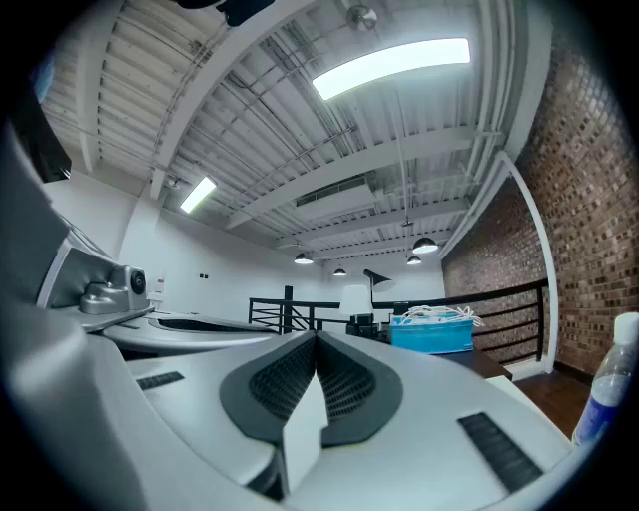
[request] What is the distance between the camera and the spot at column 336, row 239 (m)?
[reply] approximately 4.6 m
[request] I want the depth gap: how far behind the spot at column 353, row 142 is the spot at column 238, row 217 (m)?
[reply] approximately 1.4 m
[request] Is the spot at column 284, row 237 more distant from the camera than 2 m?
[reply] yes
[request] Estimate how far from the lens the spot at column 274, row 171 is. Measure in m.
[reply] approximately 2.1 m
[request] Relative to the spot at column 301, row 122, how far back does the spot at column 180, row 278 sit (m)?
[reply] approximately 0.9 m
